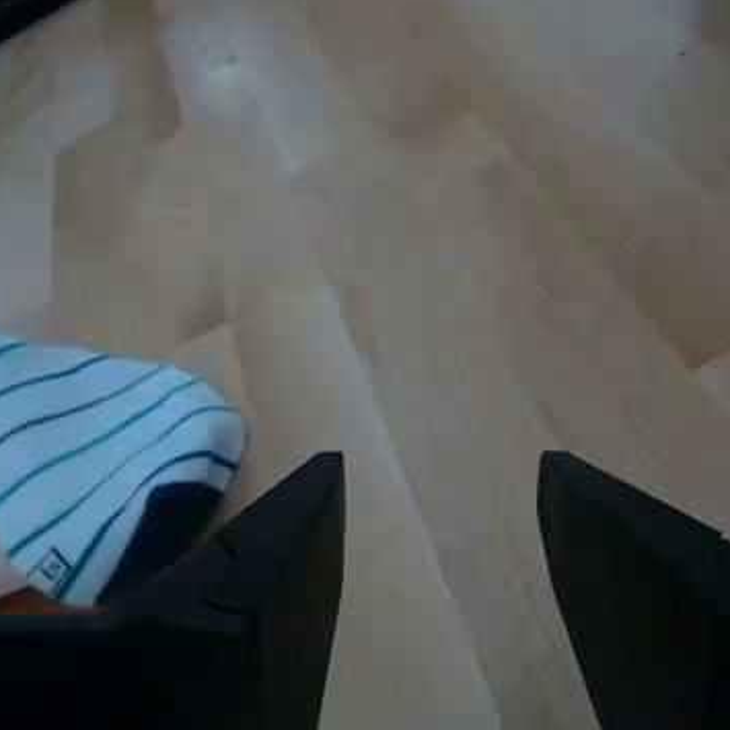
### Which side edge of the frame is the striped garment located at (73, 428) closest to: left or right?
Left.

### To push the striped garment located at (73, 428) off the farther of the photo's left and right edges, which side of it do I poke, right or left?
Left.

